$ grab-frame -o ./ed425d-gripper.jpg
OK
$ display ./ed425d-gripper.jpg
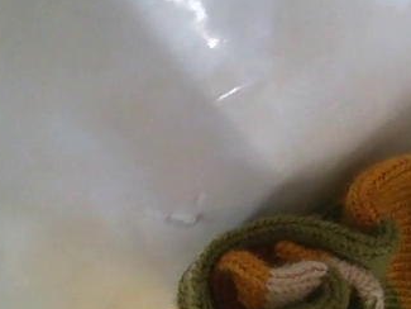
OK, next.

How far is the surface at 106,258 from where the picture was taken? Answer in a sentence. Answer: I'd say 7.8 centimeters.
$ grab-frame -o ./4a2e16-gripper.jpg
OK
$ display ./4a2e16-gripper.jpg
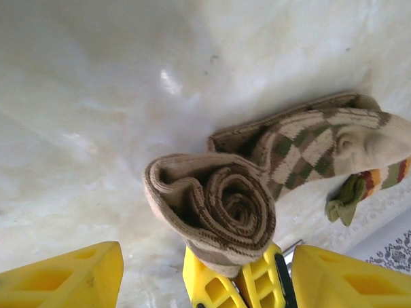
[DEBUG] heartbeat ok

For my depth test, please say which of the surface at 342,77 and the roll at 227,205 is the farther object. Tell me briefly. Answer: Farther: the surface at 342,77
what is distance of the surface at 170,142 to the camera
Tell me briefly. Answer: 12.4 centimeters, roughly.
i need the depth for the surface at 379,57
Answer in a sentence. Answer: The depth is 15.6 centimeters.
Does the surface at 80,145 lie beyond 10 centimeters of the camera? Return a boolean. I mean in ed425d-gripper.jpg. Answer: false
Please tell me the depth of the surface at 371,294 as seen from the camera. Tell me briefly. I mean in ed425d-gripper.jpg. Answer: 7.9 centimeters or so.
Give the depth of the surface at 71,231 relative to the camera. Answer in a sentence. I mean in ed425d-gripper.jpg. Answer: It's 7.1 centimeters away.
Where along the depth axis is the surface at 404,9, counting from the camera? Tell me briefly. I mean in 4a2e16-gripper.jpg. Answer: Looks like 13.7 centimeters.
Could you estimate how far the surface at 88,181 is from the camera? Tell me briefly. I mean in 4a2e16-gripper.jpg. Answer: Roughly 11.6 centimeters from the viewpoint.
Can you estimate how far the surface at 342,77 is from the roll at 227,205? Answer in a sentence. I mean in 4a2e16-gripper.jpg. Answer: It's about 10.3 centimeters.
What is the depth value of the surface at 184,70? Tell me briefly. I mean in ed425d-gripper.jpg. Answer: Maybe 6.1 centimeters.
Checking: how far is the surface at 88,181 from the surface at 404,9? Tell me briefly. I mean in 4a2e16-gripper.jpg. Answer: Close to 17.7 centimeters.
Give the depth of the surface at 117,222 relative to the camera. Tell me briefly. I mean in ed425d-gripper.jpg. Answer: Close to 7.3 centimeters.
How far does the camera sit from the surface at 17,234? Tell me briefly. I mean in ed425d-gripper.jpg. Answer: Around 6.7 centimeters.
